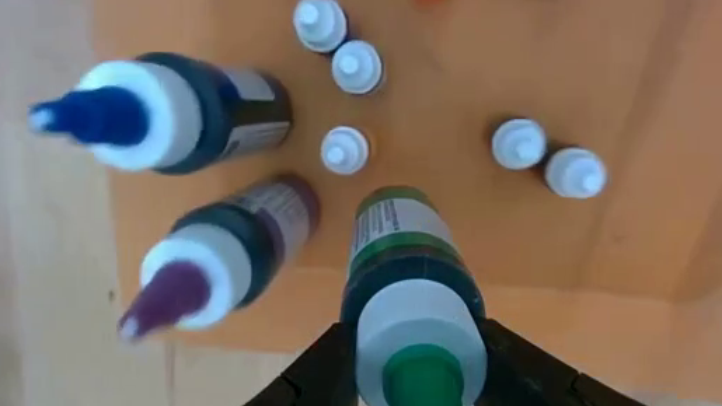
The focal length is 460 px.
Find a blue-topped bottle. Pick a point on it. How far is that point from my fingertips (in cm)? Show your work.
Where the fingertips would meet: at (409, 331), depth: about 11.0 cm
Blue-topped bottle: at (168, 114), depth: about 11.9 cm
Ahead = object depth - fingertip depth = 11.9 - 11.0 = 0.9 cm
Right of the fingertips: about -6.2 cm
Down from the fingertips: about -5.6 cm
Total distance = sqrt(ahead^2 + right^2 + down^2) = sqrt(0.9^2 + (-6.2)^2 + (-5.6)^2) = 8.4 cm
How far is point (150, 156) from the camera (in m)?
0.123
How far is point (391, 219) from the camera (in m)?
0.127
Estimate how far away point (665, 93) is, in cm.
18.4
